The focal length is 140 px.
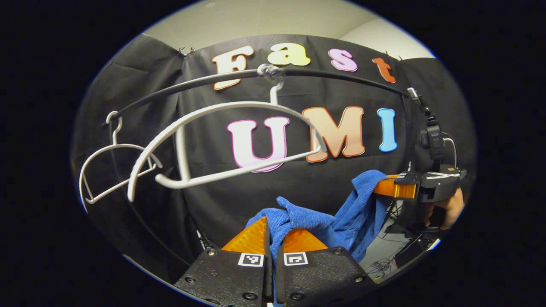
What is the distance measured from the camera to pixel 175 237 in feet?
1.46

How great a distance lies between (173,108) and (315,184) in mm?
831

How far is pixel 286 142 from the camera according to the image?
605 millimetres

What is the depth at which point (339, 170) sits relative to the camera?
2.041ft

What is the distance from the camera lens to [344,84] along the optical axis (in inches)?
21.76

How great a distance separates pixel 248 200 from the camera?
632 mm

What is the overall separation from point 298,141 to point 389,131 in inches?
22.77

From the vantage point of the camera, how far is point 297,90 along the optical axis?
1.737 feet

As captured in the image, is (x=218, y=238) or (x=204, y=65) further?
(x=218, y=238)

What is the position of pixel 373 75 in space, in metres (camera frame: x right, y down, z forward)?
(0.638, -0.585, 0.547)

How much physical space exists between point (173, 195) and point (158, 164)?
209 mm

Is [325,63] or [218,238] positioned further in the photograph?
[218,238]

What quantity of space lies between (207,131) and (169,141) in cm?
21.2

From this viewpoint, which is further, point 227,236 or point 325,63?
point 227,236

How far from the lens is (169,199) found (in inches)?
20.21

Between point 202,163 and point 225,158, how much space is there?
129 mm

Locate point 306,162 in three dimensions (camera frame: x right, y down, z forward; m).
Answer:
(0.150, 0.035, 0.605)

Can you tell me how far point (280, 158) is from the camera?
0.62 meters

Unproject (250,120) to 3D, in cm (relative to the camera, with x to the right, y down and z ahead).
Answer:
(-10.5, -18.0, 59.3)

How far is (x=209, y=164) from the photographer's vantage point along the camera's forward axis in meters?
0.62

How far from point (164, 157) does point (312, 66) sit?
0.87 meters
